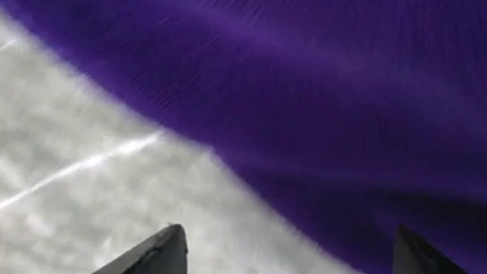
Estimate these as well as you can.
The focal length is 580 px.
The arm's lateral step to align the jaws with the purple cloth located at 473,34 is 43 mm right.
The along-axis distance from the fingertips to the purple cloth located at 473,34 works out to 27 mm.
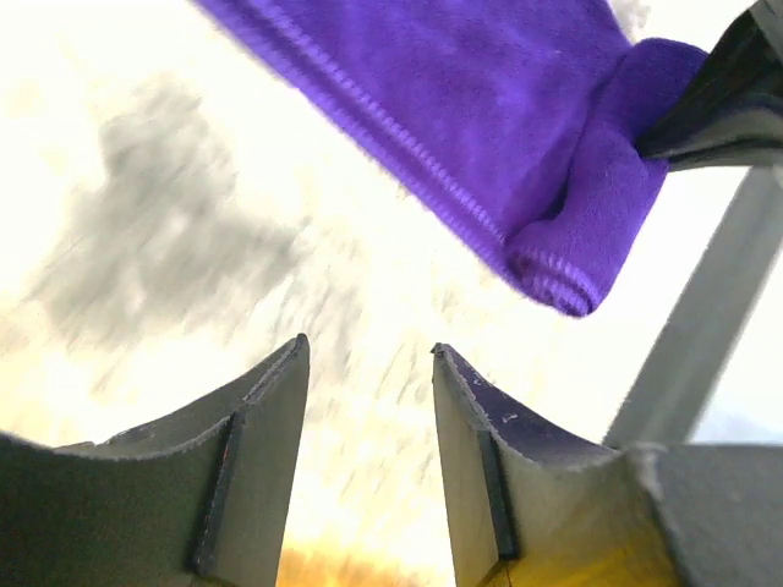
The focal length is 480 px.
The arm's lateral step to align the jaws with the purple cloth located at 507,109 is 63 mm right.
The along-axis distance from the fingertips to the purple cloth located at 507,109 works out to 146 mm.
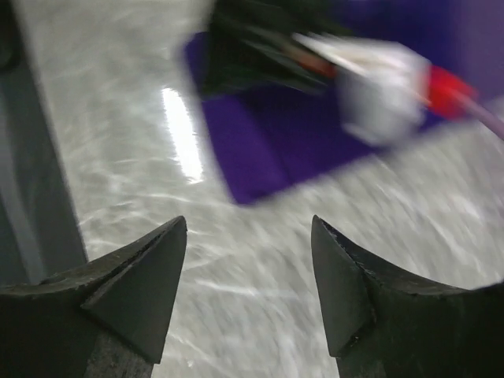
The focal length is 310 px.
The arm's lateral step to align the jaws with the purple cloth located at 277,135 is 23 mm right.
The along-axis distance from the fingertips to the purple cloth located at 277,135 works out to 149 mm.
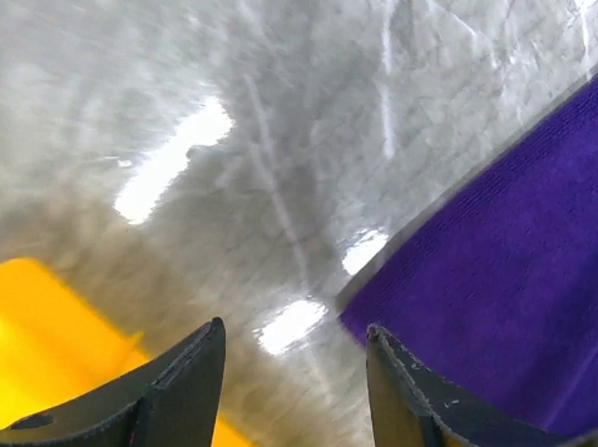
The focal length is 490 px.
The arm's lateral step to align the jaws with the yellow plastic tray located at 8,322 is 74 mm left.
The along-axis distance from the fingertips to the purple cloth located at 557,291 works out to 44 mm.
